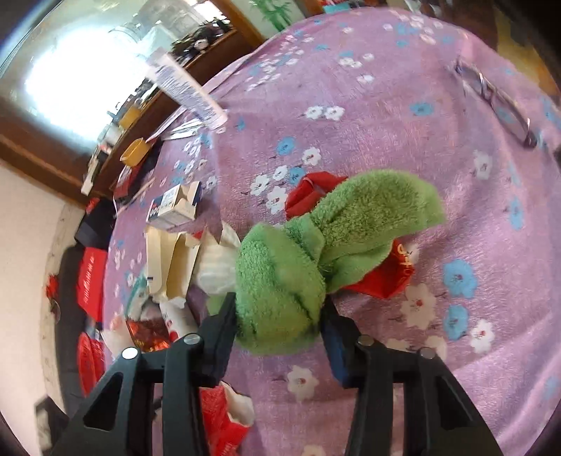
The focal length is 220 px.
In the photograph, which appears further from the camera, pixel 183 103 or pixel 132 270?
pixel 132 270

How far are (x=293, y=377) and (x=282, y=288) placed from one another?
0.080 metres

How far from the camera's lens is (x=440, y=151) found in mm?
120

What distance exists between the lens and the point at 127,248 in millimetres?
358

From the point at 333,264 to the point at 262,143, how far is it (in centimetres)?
18.4

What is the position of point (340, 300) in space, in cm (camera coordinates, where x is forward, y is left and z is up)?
(13.3, -4.2, -3.8)

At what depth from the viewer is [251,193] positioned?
213 millimetres

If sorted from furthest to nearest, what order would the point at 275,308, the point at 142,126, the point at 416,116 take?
the point at 142,126, the point at 416,116, the point at 275,308

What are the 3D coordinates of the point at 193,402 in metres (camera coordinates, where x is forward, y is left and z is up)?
(0.047, 0.025, -0.047)

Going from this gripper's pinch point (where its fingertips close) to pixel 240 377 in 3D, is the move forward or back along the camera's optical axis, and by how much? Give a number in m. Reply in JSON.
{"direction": "forward", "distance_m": 0.020}

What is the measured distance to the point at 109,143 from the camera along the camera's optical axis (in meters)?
0.733

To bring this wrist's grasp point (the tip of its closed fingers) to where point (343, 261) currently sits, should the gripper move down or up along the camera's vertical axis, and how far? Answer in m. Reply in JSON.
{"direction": "up", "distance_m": 0.027}

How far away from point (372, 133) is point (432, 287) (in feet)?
0.443

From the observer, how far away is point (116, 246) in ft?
1.318

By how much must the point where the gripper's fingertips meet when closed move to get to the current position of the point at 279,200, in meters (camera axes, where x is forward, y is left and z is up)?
(0.060, -0.001, 0.074)

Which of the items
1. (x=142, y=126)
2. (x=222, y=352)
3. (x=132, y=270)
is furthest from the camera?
(x=142, y=126)

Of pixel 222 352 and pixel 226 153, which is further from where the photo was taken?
pixel 226 153

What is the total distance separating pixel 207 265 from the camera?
149 millimetres

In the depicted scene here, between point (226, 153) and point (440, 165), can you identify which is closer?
point (440, 165)

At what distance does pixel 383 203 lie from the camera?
8.8cm

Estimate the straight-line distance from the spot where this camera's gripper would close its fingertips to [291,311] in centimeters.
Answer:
3.2

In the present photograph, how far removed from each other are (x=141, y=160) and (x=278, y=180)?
400 mm

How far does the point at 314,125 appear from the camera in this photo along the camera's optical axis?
0.651 ft

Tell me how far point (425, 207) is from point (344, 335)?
0.069 m

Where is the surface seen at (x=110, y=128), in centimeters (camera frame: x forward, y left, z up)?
(69.4, 80.0, 55.1)

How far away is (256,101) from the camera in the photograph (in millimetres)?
279

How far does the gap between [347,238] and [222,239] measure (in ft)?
0.319
